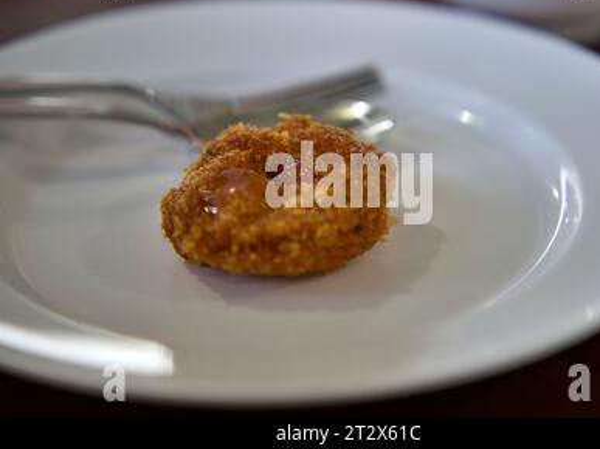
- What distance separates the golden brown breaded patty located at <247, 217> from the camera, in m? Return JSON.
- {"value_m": 0.363}
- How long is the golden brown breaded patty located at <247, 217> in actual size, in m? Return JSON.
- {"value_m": 0.063}
